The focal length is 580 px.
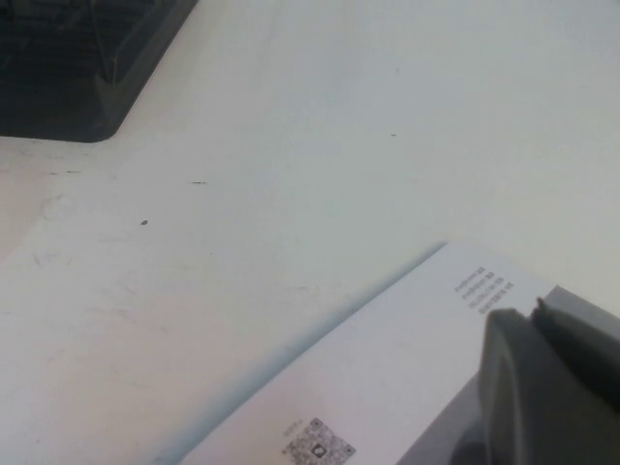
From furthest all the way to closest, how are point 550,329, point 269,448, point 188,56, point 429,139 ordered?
1. point 188,56
2. point 429,139
3. point 269,448
4. point 550,329

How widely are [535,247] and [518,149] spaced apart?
0.106 meters

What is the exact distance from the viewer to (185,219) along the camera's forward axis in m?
0.343

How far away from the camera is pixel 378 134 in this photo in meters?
0.422

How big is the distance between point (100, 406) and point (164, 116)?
0.806ft

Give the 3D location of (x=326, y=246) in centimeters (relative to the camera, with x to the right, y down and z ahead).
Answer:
(1.4, 0.4, 32.8)

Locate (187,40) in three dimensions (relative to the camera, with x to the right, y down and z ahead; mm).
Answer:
(-105, -182, 539)

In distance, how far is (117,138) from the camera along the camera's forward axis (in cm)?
40.8

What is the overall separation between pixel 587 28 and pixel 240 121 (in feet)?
1.264

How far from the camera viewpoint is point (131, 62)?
442 millimetres

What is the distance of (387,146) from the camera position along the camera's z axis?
1.345ft

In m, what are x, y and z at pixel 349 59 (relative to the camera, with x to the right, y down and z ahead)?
(0.041, -0.158, 0.517)

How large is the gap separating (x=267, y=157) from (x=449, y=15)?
32.3cm

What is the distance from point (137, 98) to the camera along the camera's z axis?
449 mm

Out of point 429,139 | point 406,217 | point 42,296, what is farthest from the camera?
point 429,139

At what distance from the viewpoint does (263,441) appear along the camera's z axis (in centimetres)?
22.8

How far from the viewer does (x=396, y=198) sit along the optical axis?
1.196 ft

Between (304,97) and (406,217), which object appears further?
(304,97)

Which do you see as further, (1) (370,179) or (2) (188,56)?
(2) (188,56)

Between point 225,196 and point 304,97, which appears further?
point 304,97

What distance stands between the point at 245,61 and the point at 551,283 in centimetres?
32.2

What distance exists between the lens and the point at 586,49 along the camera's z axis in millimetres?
547

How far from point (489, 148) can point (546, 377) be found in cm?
34.9
